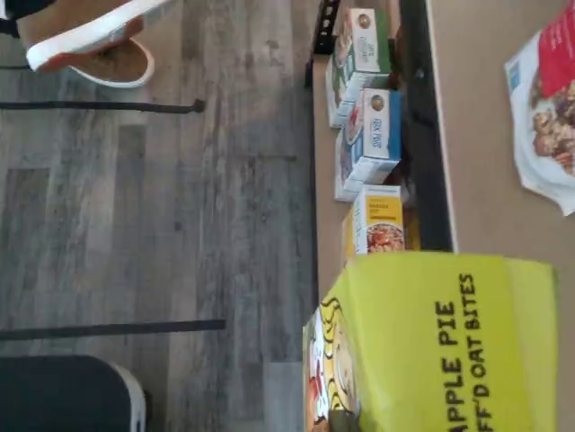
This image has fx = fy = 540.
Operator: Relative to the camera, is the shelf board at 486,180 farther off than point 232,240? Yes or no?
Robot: no
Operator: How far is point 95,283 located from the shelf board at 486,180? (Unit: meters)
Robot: 0.85 m
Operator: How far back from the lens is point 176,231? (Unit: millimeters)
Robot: 1083 mm
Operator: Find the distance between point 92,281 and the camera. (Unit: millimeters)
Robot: 1036 mm
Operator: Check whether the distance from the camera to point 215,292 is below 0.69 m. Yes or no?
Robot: no
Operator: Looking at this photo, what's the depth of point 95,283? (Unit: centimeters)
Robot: 104 cm
